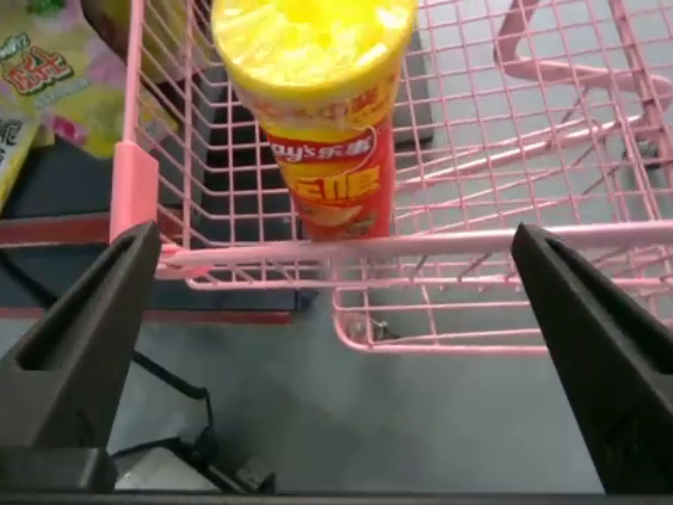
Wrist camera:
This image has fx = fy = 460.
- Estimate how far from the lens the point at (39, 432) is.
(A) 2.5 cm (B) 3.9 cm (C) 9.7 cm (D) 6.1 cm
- D
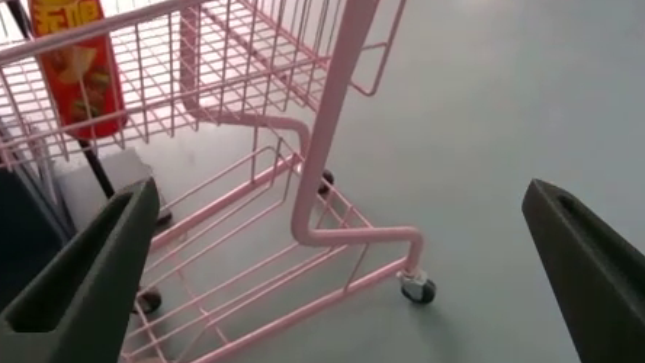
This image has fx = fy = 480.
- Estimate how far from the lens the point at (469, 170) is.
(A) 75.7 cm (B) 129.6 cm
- B
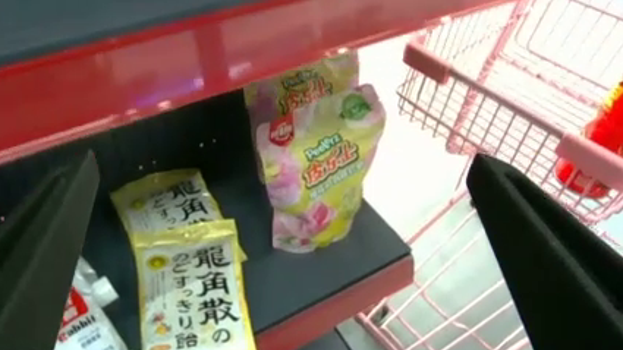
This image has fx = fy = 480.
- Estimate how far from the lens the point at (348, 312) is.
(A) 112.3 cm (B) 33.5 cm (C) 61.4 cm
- C
